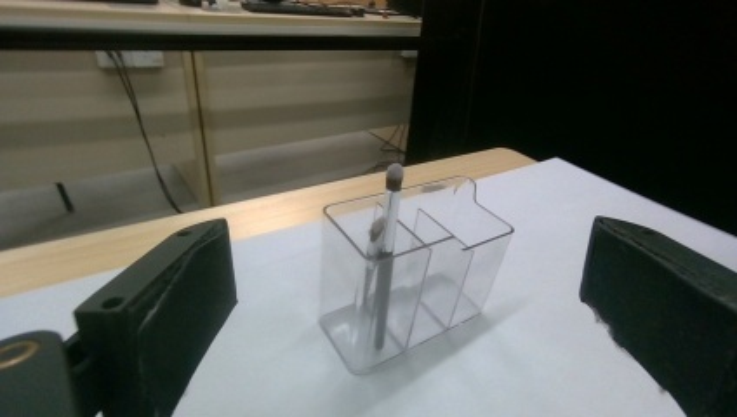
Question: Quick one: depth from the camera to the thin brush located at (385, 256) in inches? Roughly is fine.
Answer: Maybe 8 in.

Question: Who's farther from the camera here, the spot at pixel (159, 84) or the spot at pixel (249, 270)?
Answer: The spot at pixel (159, 84) is further.

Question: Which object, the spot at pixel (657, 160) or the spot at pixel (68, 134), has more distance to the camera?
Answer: It's the spot at pixel (68, 134).

